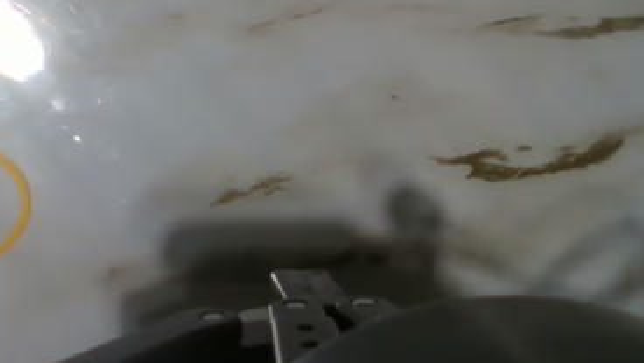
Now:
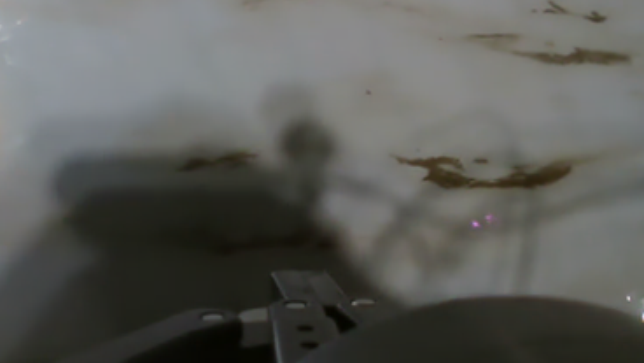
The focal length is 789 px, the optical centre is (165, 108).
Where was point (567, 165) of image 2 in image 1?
[618, 139]
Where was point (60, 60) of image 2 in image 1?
[82, 115]
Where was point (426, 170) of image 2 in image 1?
[469, 167]
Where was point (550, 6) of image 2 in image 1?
out of view
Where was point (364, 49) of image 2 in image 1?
[381, 56]
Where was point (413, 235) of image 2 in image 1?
[470, 236]
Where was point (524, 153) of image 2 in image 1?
[567, 134]
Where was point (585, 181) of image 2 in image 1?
[639, 153]
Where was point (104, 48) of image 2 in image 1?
[122, 96]
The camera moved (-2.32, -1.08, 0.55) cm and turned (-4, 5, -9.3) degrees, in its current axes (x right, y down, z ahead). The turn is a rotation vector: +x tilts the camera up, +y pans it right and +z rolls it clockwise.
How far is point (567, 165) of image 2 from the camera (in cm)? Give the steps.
Match in image 1: (618, 139)
Lens distortion: small
Corrected for the turn = (618, 139) rotated by (4, -5, 9.3) degrees = (524, 148)
Disparity in x = 524 - 567 = -43 px
Pixels from centre = 524 - 165 = 359 px
Depth = (focal length × move right - pixels from centre × move ahead) / disparity = (789 × (-2.32) - 359 × 0.55) / (-43) = (-1830.48 - 197.45) / (-43) = -2027.93 / (-43) = 47.2 cm
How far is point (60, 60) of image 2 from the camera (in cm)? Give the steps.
Match in image 1: (82, 115)
Lens distortion: small
Corrected for the turn = (82, 115) rotated by (4, -5, 9.3) degrees = (16, 40)
Disparity in x = 16 - 60 = -44 px
Pixels from centre = 16 - 165 = -149 px
Depth = (focal length × move right - pixels from centre × move ahead) / disparity = (789 × (-2.32) - (-149) × 0.55) / (-44) = (-1830.48 - (-81.95)) / (-44) = -1748.53 / (-44) = 39.7 cm
